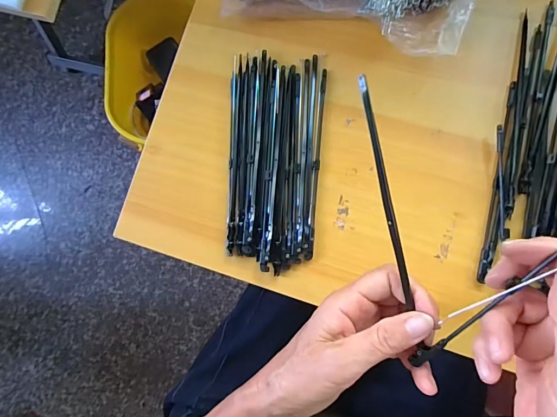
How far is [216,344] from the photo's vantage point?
0.426 metres

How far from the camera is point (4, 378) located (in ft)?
2.919

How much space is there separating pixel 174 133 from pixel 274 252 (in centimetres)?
15.3

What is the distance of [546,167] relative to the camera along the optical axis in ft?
0.954

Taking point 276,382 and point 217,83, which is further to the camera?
point 217,83

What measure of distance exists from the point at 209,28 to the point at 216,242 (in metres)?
0.211

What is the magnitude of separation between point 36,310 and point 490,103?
3.448 ft

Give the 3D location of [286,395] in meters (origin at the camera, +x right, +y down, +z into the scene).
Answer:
(0.006, 0.122, 0.231)

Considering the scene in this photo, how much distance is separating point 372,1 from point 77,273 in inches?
35.55

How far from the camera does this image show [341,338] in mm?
231

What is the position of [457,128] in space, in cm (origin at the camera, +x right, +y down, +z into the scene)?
(16.0, -7.1, 31.4)

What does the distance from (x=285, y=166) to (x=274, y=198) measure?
3.1cm

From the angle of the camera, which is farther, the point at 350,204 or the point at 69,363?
the point at 69,363

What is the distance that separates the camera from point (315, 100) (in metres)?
0.333

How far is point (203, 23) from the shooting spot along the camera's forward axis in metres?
0.361

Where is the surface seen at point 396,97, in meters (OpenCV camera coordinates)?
(0.108, -0.100, 0.323)

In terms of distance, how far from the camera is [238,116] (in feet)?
1.110

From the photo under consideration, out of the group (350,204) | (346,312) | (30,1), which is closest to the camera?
(346,312)

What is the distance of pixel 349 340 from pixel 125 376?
31.82 inches

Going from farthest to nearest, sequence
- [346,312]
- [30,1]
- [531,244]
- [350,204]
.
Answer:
[30,1] → [350,204] → [346,312] → [531,244]

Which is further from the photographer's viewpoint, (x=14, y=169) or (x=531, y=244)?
(x=14, y=169)

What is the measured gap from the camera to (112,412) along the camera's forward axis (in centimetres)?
84.9

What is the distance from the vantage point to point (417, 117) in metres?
0.319
